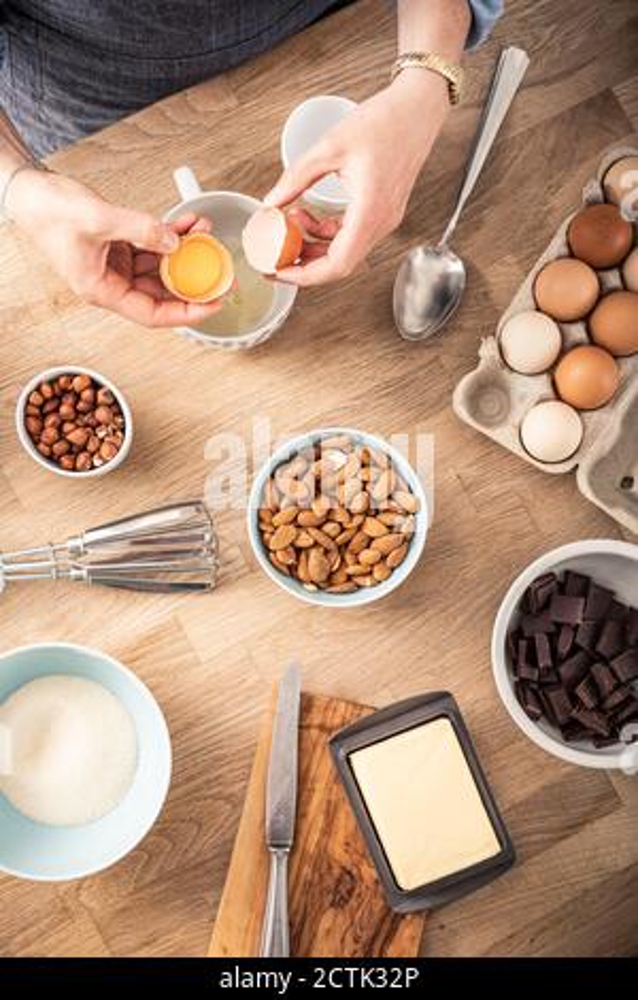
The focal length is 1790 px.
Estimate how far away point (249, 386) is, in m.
1.266
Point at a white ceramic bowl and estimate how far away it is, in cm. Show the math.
Position in the image: (362, 592)
Endpoints: (288, 441), (383, 596)
Apparent span = √((383 - 288)² + (596 - 441)²) = 182 px
Real span ≈ 12.6 cm
Distance = focal length × real span / apparent span = 1790 × 12.6 / 182 = 123.9 cm
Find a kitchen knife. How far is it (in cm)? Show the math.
Position in the image: (281, 811)
Endpoints: (273, 956), (292, 664)
Apparent span = √((292 - 273)² + (956 - 664)²) = 293 px
Real span ≈ 19.8 cm
Distance = focal length × real span / apparent span = 1790 × 19.8 / 293 = 121.0 cm
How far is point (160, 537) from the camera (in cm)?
123.9
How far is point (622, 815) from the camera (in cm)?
125.7
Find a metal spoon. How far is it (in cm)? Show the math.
Position in the image: (441, 264)
Endpoints: (409, 339), (517, 50)
Apparent span = √((517 - 409)² + (339 - 50)²) = 309 px
Real span ≈ 21.7 cm
Distance = focal length × real span / apparent span = 1790 × 21.7 / 309 = 125.7 cm
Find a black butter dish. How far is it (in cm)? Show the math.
Position in the image: (422, 803)
Endpoints: (388, 707), (456, 898)
Apparent span = √((456 - 388)² + (898 - 707)²) = 203 px
Real span ≈ 13.7 cm
Distance = focal length × real span / apparent span = 1790 × 13.7 / 203 = 120.8 cm
